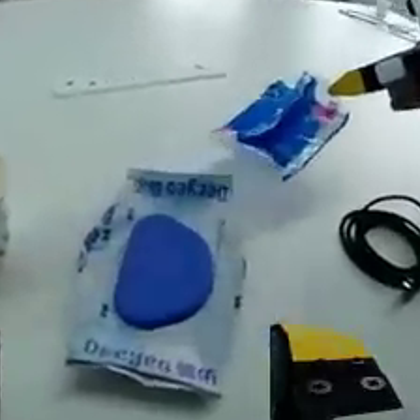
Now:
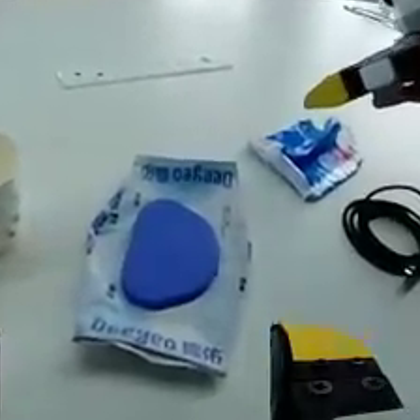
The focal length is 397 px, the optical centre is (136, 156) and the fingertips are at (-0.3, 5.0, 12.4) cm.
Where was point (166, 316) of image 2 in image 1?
[159, 337]
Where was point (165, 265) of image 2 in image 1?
[159, 283]
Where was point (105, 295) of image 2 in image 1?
[98, 315]
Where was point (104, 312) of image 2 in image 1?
[96, 333]
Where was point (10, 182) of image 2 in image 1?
out of view
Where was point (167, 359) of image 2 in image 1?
[162, 381]
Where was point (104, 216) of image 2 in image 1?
[96, 232]
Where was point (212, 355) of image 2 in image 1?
[207, 376]
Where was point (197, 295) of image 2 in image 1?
[191, 313]
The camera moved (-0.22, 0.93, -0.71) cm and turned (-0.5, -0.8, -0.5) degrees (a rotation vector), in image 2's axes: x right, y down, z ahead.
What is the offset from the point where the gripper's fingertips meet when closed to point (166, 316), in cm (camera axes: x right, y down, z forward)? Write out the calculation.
Same point in image 1: (159, 337)
Lens distortion: too large to triangulate
Depth by eye ≈ 25.9 cm
Right of the camera ≈ 2.1 cm
Down from the camera ≈ 11.1 cm
From the fingertips = (right, down, depth) - fingertips = (2.1, 11.1, 25.9) - (-0.3, 5.0, 12.4) = (2.4, 6.1, 13.5) cm
Between the fingers? no
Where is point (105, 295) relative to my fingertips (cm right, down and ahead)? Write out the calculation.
Same point in image 1: (98, 315)
Lens distortion: too large to triangulate
Depth by eye ≈ 26.4 cm
Right of the camera ≈ -2.1 cm
Down from the camera ≈ 9.7 cm
From the fingertips = (right, down, depth) - fingertips = (-2.1, 9.7, 26.4) - (-0.3, 5.0, 12.4) = (-1.8, 4.7, 14.0) cm
Between the fingers? no
